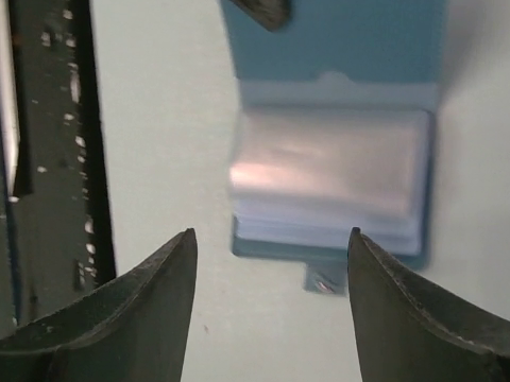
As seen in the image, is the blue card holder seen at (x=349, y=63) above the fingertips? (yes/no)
yes
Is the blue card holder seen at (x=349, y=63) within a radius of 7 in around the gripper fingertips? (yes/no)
yes
